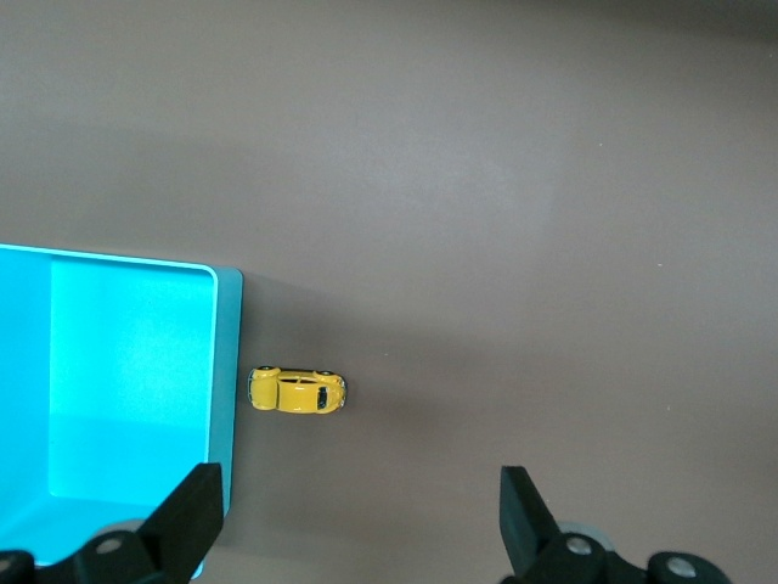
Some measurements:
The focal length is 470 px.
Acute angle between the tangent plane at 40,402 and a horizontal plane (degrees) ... 87
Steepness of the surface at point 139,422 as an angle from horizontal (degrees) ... 1
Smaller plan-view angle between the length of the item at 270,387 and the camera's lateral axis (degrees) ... 2
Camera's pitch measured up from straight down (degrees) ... 6
